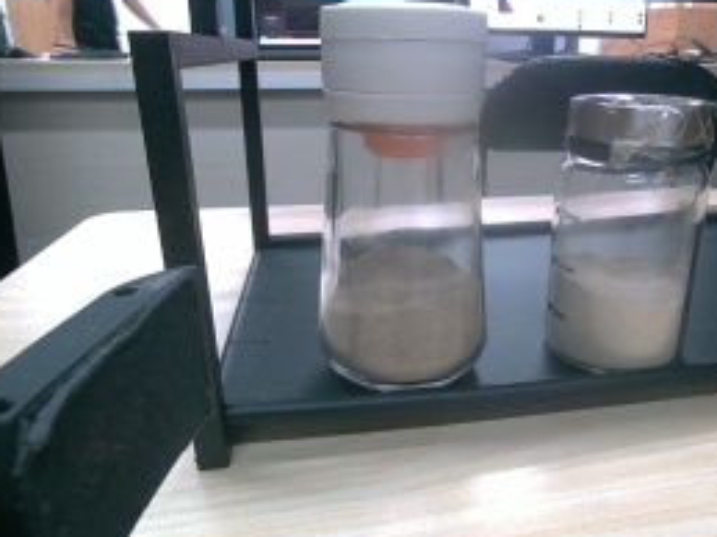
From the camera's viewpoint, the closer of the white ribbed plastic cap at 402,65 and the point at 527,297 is the white ribbed plastic cap at 402,65.
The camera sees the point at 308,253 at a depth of 469 mm.
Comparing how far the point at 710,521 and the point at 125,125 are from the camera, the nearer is the point at 710,521.
